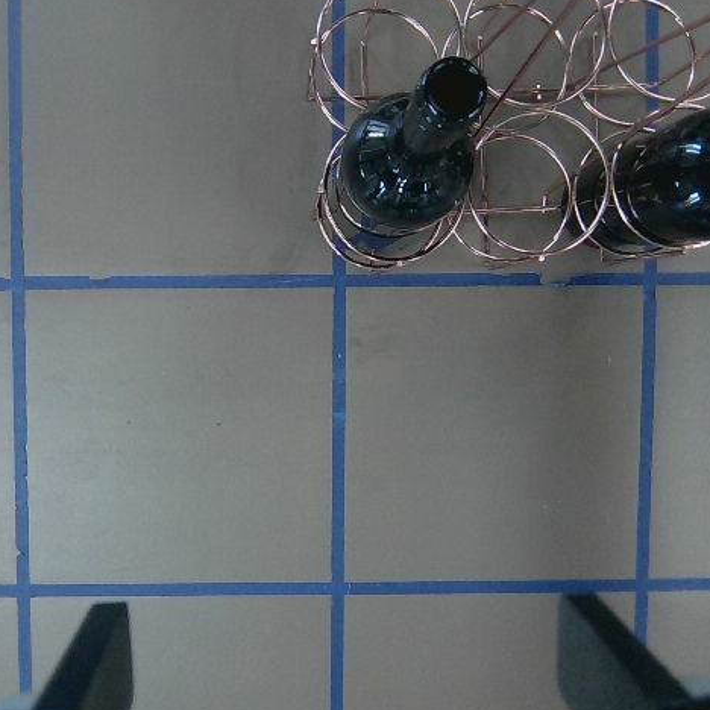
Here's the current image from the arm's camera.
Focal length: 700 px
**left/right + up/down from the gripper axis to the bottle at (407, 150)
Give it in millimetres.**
46 mm right and 141 mm up

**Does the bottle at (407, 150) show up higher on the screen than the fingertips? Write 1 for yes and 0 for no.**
1

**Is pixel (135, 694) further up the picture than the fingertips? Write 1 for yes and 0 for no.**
0

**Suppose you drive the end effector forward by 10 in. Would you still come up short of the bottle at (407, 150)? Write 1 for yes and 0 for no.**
0

